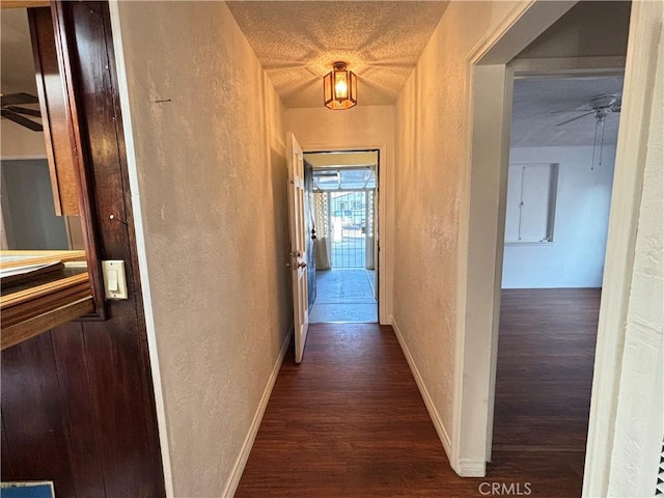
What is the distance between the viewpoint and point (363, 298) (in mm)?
4520

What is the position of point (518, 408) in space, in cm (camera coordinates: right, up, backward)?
(129, -110, -202)

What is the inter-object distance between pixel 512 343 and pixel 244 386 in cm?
268

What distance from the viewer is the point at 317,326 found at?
11.2 feet

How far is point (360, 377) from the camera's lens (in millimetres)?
2385

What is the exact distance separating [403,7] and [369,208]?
5.41 meters

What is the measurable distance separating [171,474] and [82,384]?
16.3 inches

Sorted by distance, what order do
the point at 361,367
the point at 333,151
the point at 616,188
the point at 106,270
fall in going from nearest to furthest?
the point at 616,188 < the point at 106,270 < the point at 361,367 < the point at 333,151

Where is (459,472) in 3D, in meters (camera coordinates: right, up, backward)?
(0.66, -1.16, -1.52)

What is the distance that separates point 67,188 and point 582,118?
4536 millimetres

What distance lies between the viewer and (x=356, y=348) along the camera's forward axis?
9.41ft

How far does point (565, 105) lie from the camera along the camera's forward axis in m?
2.88

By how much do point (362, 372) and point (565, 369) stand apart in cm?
173

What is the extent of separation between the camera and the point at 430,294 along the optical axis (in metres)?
1.93

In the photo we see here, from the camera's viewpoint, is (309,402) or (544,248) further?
(544,248)

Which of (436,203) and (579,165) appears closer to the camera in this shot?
(436,203)

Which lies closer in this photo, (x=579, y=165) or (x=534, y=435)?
(x=534, y=435)

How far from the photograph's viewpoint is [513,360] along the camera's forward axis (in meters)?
2.64

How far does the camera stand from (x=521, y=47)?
1116 mm

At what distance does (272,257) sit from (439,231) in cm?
133

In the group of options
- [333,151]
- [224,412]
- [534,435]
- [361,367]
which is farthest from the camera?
[333,151]

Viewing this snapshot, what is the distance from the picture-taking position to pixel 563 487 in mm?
1460

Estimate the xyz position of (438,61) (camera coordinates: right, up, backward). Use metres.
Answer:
(0.62, 1.10, -1.72)
